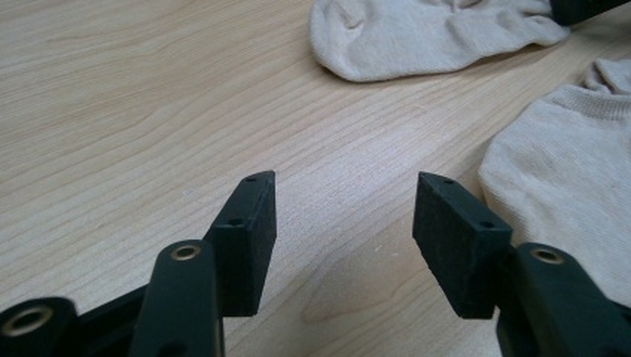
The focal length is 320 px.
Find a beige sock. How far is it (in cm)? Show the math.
Pixel: (380, 39)
Edges: (311, 40), (558, 40)
Apparent size = 558 - 311 = 247 px
Physical size ~ 15.7 cm
Distance = focal length * physical size / apparent size = 320 * 15.7 / 247 = 20.3 cm
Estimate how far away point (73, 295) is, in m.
0.123
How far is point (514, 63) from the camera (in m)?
0.195
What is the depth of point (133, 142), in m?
0.161
